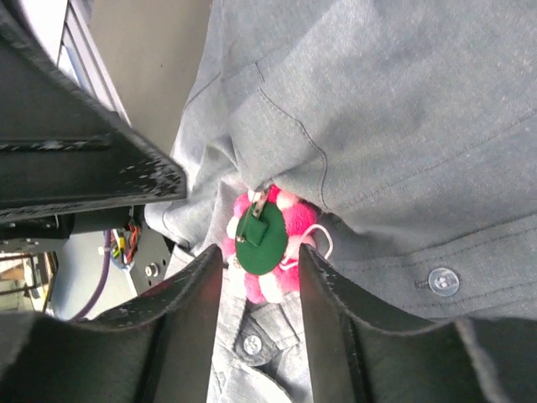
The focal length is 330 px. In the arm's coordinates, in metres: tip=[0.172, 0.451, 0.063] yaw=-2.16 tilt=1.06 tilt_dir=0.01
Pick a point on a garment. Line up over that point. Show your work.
Garment: at (387, 112)
Where the gripper would land: (301, 240)
Offset right in the image: about 0.042 m
Offset up in the image: about 0.060 m
Image right, in the arm's axes = (cos(yaw), sin(yaw)) = (cos(-2.16), sin(-2.16)) = (-0.556, -0.831)
Image up, in the arm's axes = (-sin(yaw), cos(yaw)) = (0.831, -0.556)
Move = offset right * image right + offset up * image up = 0.042 * (-0.556, -0.831) + 0.060 * (0.831, -0.556) = (0.027, -0.068) m
Target = tip + move = (0.172, 0.451) + (0.027, -0.068) = (0.199, 0.383) m
Length of the move = sqrt(0.027^2 + (-0.068)^2) = 0.073 m
Lined up before the move (within 0.02 m)? 0.073 >= 0.02, so no
